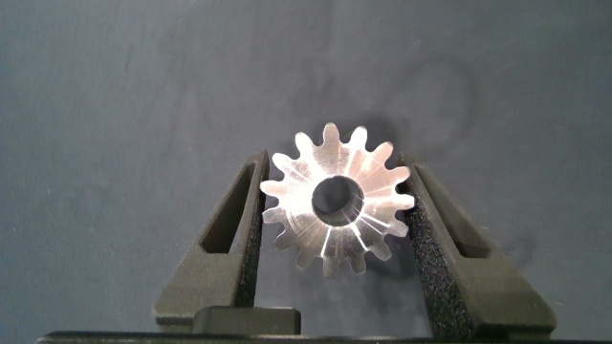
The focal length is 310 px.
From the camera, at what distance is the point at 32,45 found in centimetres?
16.8

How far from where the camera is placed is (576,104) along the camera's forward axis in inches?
6.05

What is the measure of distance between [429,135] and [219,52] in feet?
0.386

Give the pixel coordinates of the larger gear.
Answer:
(337, 199)

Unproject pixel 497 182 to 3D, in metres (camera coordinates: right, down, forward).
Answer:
(0.100, 0.006, 0.160)

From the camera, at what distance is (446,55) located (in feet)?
0.509

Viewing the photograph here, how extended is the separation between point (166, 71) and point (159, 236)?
0.300 ft

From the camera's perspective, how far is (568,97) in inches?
6.05

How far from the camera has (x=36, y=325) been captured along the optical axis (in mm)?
187

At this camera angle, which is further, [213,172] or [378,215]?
[213,172]

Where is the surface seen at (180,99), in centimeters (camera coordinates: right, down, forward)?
(-6.7, -3.9, 16.6)

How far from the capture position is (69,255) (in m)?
0.180

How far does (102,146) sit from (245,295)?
14.6 cm

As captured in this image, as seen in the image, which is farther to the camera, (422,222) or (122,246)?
(122,246)

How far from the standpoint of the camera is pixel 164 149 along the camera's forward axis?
169 mm

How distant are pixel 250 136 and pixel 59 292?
0.491ft

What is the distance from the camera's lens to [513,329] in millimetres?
63

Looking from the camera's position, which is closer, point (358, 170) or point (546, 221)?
point (358, 170)
